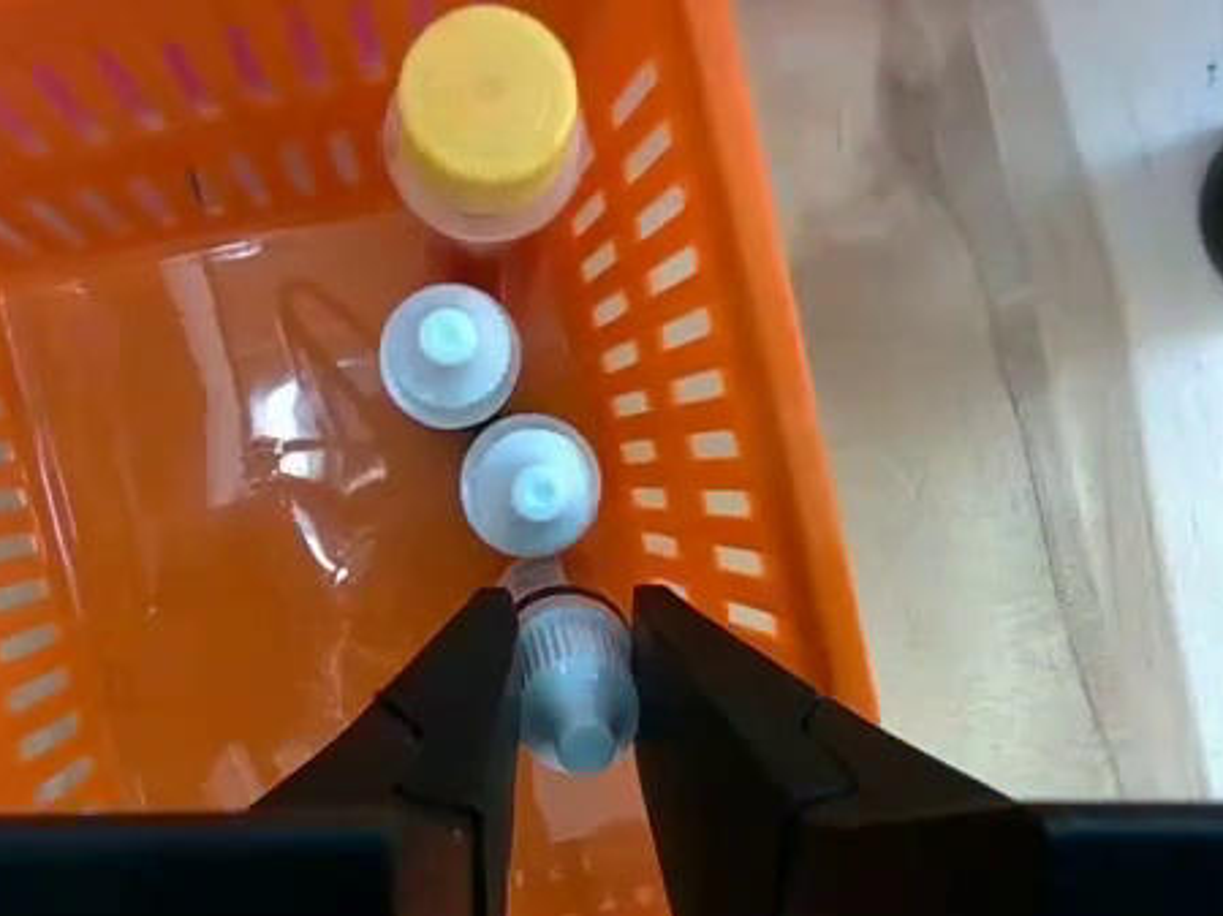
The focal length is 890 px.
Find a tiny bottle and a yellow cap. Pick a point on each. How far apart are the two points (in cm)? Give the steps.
Tiny bottle: at (531, 474), depth: about 9.9 cm
Yellow cap: at (490, 82), depth: about 7.6 cm
Difference in the image plane: about 3.4 cm
Depth difference = 9.9 - 7.6 = 2.3 cm
Straight-line distance = sqrt(difference in the image plane^2 + depth difference^2) = sqrt(3.4^2 + 2.3^2) = 4.1 cm
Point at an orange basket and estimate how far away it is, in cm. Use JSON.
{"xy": [61, 553], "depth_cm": 13.7}
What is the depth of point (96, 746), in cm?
13.6
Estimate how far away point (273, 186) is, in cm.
12.7
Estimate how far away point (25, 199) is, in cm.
11.6
